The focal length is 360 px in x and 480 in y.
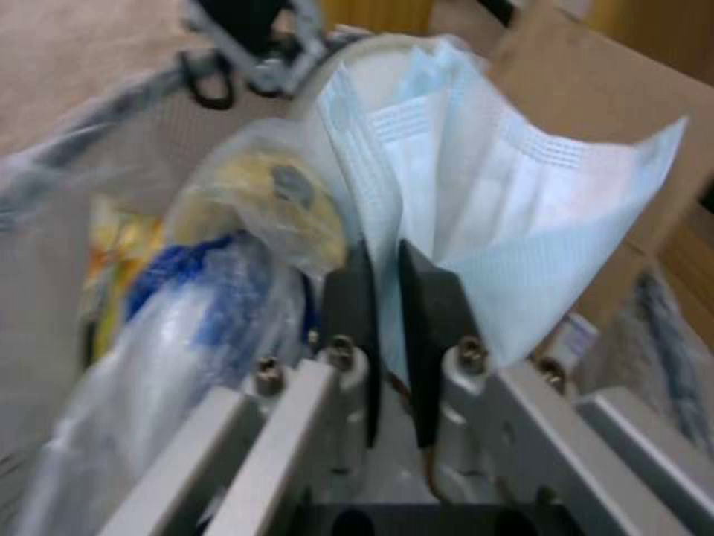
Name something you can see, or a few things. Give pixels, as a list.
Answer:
- blue-and-white packet (201, 299)
- pale-blue tissue (520, 224)

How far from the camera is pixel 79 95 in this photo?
714mm

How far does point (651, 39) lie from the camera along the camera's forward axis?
12.57 inches
